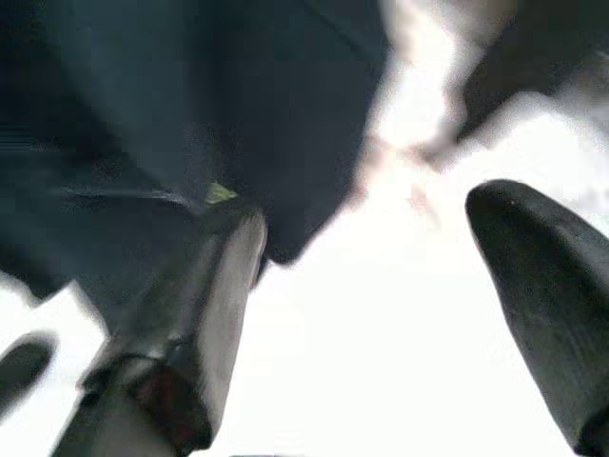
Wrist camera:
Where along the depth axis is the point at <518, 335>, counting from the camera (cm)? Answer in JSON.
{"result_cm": 8.0}
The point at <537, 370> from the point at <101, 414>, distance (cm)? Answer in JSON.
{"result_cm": 7.6}
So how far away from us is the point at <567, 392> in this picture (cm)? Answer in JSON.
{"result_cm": 6.5}
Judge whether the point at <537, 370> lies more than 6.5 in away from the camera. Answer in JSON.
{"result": false}
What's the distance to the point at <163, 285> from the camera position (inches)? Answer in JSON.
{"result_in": 2.5}
